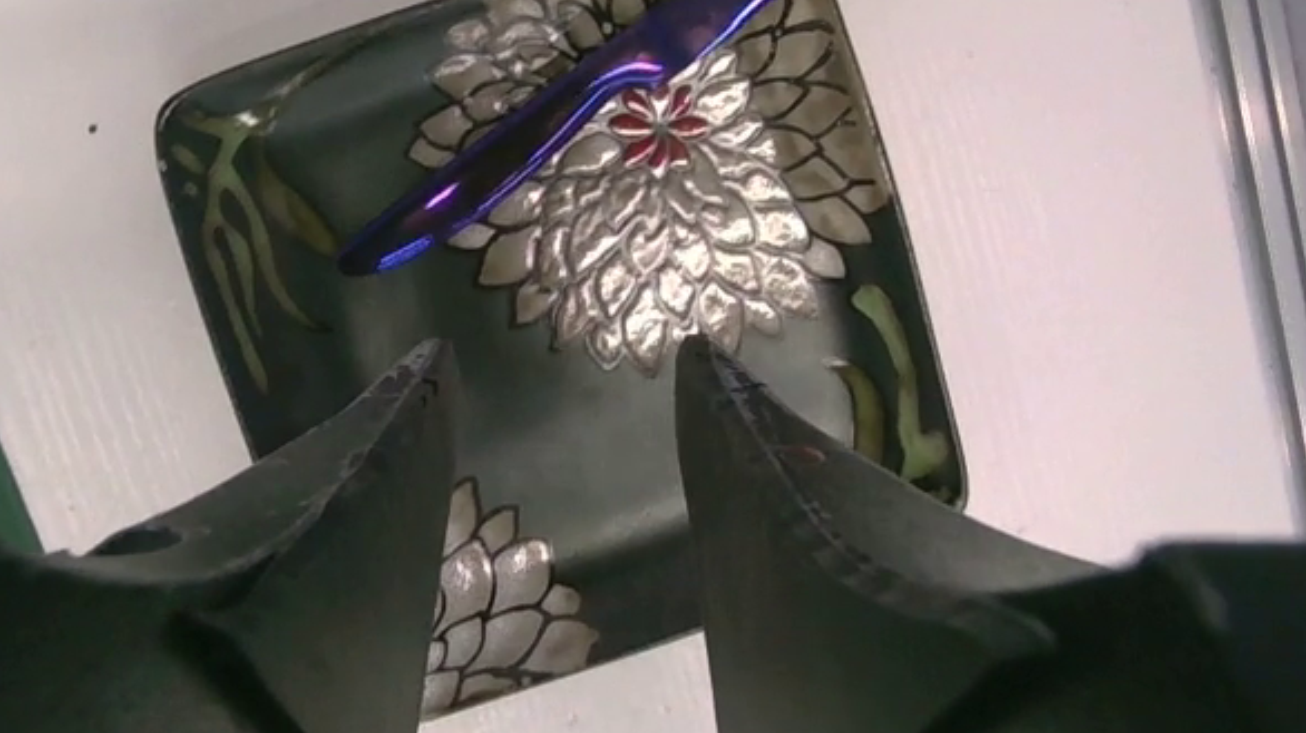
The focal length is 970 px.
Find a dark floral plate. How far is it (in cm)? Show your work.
Position in the image: (705, 221)
Opposite edges: (242, 423), (895, 205)
Size in the image = √((895 − 242)² + (423 − 205)²) = 688 px
Actual size ≈ 19.9 cm
Depth = focal length × actual size / size in the image = 970 × 19.9 / 688 = 28.1 cm
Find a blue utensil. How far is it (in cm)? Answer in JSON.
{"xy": [698, 16], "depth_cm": 27.3}
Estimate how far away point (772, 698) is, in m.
0.079
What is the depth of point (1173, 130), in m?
0.320
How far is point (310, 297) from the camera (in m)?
0.278
